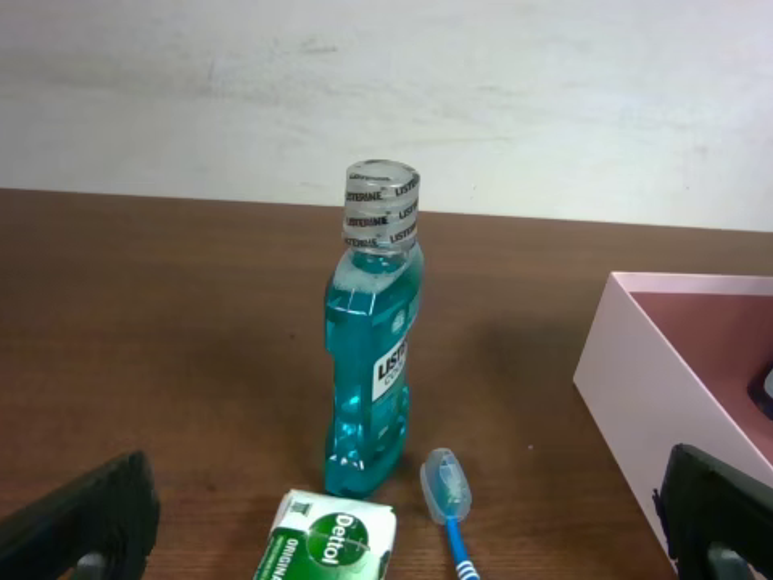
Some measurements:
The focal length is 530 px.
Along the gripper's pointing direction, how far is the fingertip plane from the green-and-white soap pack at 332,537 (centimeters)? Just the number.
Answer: 8.7
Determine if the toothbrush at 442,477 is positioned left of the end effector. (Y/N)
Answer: N.
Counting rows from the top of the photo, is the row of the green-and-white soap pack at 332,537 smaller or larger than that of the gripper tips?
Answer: Larger.
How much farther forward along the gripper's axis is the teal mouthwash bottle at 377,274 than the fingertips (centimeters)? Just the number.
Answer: 13.3
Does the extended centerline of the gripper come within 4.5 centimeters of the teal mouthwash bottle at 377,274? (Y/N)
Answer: Y.
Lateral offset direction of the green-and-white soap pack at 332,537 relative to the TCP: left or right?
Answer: left
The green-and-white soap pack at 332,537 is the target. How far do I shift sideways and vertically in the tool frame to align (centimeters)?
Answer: left 3.5; down 12.6
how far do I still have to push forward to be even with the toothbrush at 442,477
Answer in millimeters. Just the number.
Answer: 135
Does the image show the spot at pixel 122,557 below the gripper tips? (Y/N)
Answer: Y.
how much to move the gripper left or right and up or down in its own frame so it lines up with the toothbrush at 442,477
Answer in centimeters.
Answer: right 1.5; down 13.8
